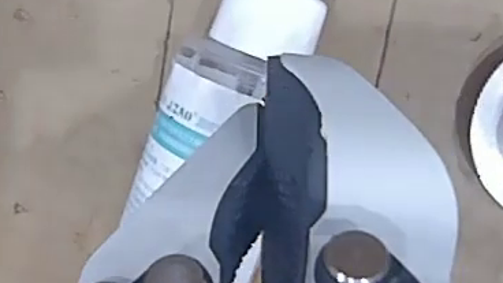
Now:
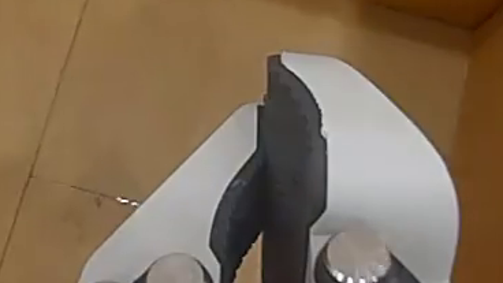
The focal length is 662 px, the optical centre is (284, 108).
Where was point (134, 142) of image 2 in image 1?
hidden
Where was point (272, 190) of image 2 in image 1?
on the gripper
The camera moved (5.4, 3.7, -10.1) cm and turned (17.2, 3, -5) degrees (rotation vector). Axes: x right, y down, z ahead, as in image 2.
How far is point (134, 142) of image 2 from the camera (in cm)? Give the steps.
In image 1: hidden, so can't triangulate
Depth ≈ 28.0 cm
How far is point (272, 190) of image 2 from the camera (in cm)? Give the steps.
In image 1: it moves with the camera, so can't triangulate
Depth ≈ 11.5 cm
